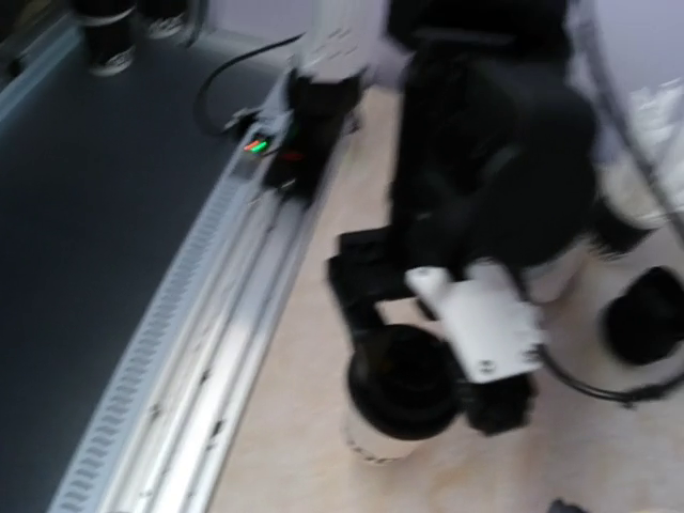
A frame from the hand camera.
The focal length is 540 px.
1. camera distance: the point at [514, 118] less than the point at [368, 141]? Reply YES or NO.
YES
2. How far away from the viewer does the point at [305, 187] sit? Reply in plain English.
Approximately 685 mm.
3. Depth estimate for the point at [343, 413], please. Reply in plain English.
Somewhere near 524 mm.
